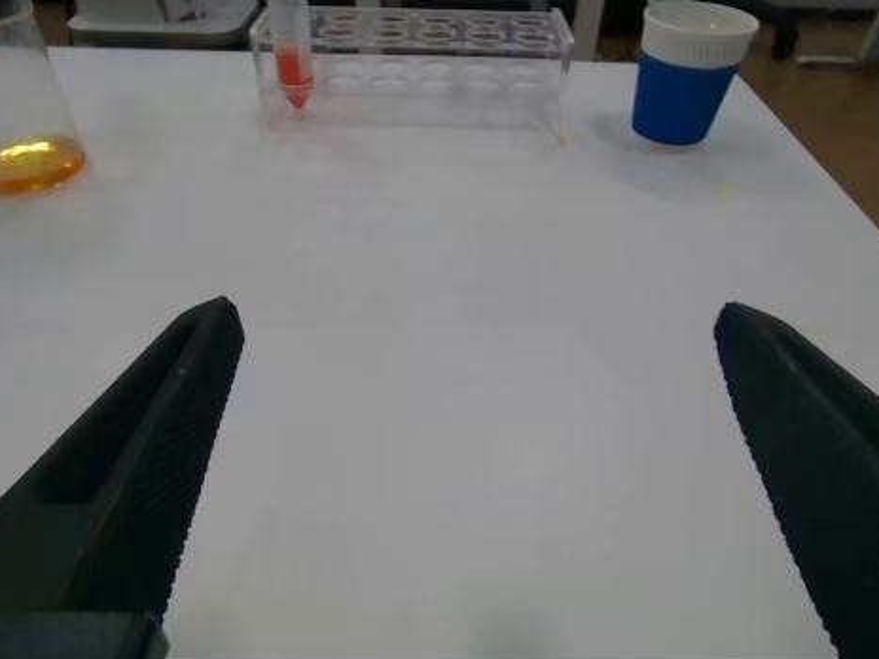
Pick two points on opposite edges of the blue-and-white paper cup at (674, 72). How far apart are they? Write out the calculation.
Actual span ≈ 6.5 cm
Edges: (640, 68), (732, 79)
Span in pixels = √((732 - 640)² + (79 - 68)²) = 93 px
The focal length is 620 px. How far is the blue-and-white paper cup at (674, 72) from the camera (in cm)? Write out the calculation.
Depth = focal length · actual span / span in pixels = 620 · 6.5 / 93 = 43.3 cm
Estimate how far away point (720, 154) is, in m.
0.482
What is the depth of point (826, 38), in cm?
292.5
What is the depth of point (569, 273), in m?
0.370
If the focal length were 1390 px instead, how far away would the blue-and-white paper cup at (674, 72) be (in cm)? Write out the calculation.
Depth = focal length · actual span / span in pixels = 1390 · 6.5 / 93 = 97.2 cm
